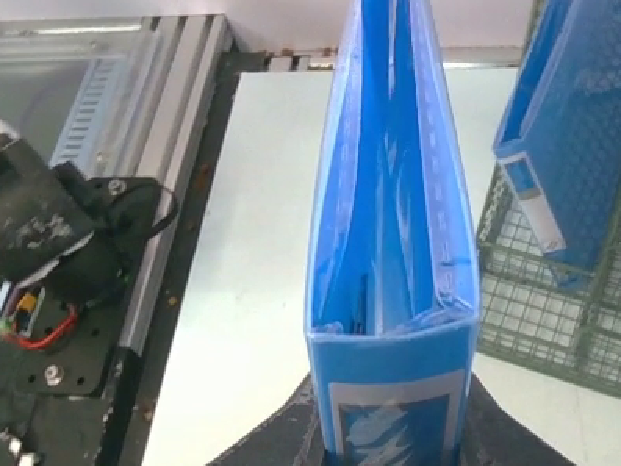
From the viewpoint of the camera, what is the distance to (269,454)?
0.089 m

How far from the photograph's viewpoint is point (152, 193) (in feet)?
1.979

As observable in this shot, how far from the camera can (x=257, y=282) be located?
551 mm

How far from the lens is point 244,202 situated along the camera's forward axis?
1.961 ft

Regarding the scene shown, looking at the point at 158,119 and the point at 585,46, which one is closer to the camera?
the point at 585,46

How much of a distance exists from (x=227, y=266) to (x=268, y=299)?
0.162 ft

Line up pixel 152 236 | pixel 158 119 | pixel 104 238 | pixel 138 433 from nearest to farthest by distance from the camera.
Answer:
pixel 138 433 → pixel 104 238 → pixel 152 236 → pixel 158 119

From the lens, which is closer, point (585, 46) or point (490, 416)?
point (490, 416)

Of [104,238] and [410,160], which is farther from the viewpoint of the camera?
[104,238]

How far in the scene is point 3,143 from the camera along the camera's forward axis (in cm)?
46.2

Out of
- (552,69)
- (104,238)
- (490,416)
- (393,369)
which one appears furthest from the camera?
(104,238)

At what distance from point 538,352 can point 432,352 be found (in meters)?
0.422

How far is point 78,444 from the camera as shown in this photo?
506mm

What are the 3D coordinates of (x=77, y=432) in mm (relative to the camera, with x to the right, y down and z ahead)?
(-170, 148, 511)

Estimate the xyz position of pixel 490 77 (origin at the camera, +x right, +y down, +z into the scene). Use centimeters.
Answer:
(16.6, -14.3, 61.5)

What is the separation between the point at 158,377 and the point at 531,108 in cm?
33.7

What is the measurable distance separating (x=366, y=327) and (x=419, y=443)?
0.021 m

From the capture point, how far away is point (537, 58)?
0.405 meters

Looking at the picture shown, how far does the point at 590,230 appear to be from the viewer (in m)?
0.466

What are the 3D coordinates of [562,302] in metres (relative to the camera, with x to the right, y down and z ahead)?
(0.186, 0.051, 0.478)

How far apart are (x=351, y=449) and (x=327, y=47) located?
2.262 ft

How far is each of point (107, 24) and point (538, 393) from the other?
58.4 cm

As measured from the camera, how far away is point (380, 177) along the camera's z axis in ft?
0.286
